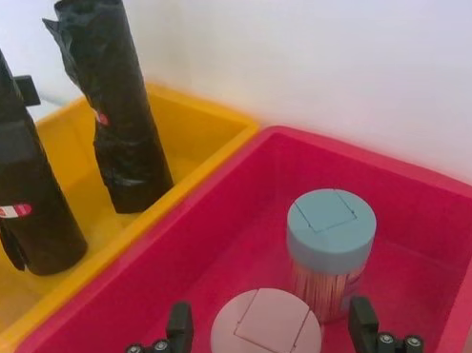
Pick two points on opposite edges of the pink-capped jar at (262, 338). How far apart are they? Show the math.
Real size ≈ 4.9 cm
Opposite edges: (211, 338), (321, 338)
Size in the image = 321 - 211 = 110 px
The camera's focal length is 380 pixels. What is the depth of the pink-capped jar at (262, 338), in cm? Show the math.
Depth = focal length × real size / size in the image = 380 × 4.9 / 110 = 16.9 cm
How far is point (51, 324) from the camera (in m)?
0.190
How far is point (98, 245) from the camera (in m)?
0.312
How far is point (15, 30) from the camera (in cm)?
44.8
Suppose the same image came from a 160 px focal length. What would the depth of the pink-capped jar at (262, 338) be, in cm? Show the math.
Depth = focal length × real size / size in the image = 160 × 4.9 / 110 = 7.1 cm
